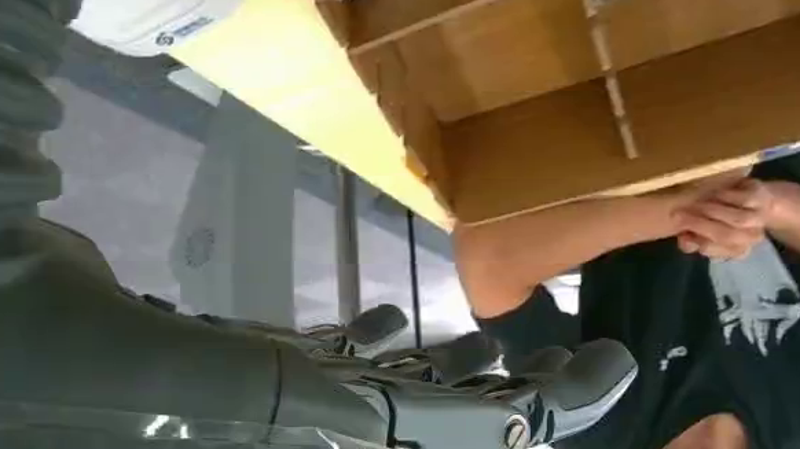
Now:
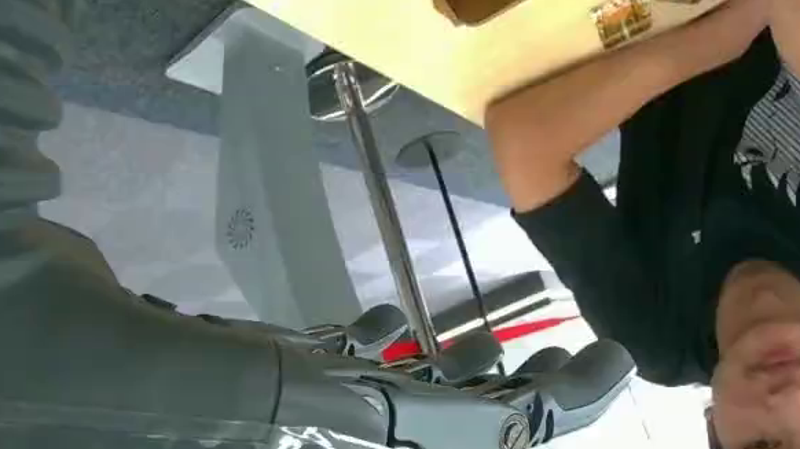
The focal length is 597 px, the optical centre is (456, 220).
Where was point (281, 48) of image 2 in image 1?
hidden
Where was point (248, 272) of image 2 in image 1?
[193, 292]
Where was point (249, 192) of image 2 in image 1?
[216, 214]
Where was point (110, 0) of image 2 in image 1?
hidden
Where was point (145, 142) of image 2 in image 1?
[128, 132]
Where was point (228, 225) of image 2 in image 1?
[188, 240]
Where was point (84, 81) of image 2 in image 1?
[83, 64]
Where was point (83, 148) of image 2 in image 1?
[64, 124]
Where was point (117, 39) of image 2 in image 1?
hidden
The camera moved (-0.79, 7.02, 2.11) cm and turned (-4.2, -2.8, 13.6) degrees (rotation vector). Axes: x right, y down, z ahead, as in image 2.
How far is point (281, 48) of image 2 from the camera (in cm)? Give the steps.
In image 1: hidden, so can't triangulate
Depth by eye ≈ 147.7 cm
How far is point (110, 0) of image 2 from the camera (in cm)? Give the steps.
In image 1: hidden, so can't triangulate
Depth by eye ≈ 124.9 cm
